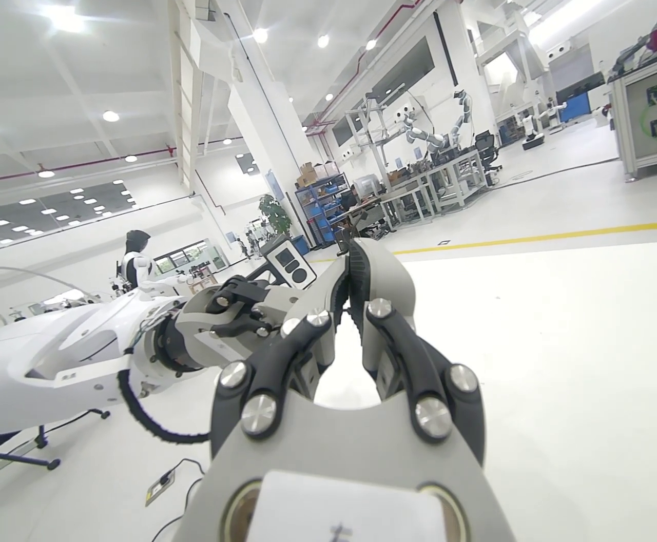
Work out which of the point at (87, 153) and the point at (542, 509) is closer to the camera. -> the point at (542, 509)
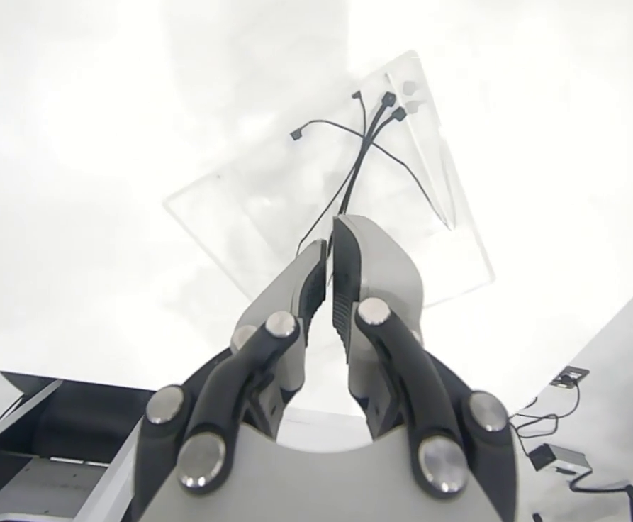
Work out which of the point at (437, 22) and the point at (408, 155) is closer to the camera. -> the point at (437, 22)
